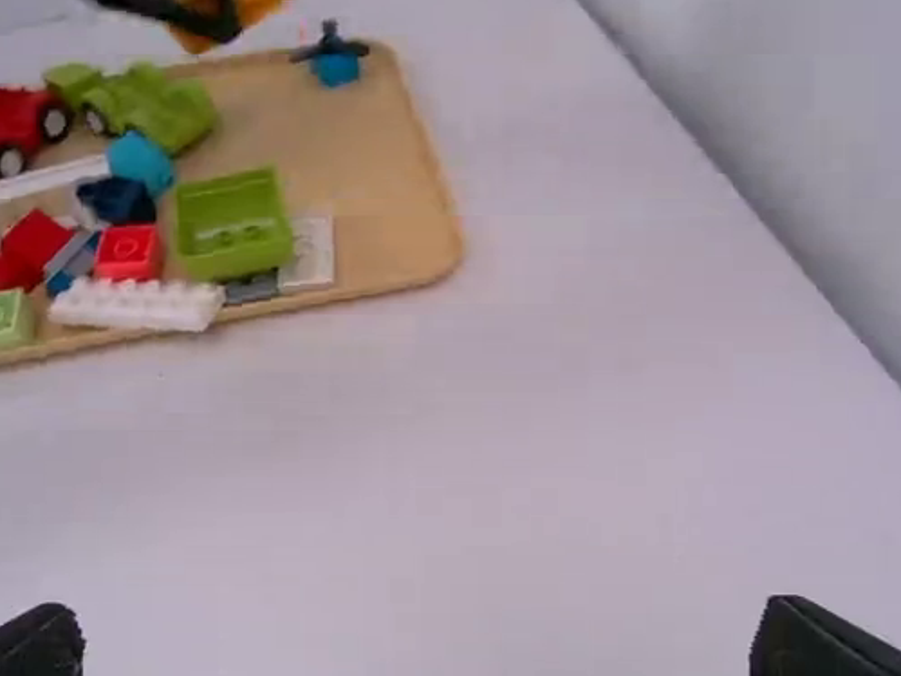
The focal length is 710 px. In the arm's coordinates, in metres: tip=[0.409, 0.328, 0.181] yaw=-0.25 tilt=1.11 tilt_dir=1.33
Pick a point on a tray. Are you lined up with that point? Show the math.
Tray: at (392, 212)
Spot straight below the gripper: below the picture
Error right in the picture ≈ -0.025 m
Error up in the picture ≈ 0.335 m
Picture right, in the arm's axes = (cos(yaw), sin(yaw)) = (cos(-0.25), sin(-0.25)) = (0.969, -0.247)
Picture up, in the arm's axes = (-sin(yaw), cos(yaw)) = (0.247, 0.969)
Move = error right × picture right + error up × picture up = -0.025 × (0.969, -0.247) + 0.335 × (0.247, 0.969) = (0.059, 0.331) m
New position = tip + move = (0.409, 0.328) + (0.059, 0.331) = (0.468, 0.659) m
Distance to move = √(0.059² + 0.331²) = 0.336 m
Lined up (within 0.02 m)? 0.336 ≥ 0.02, so no
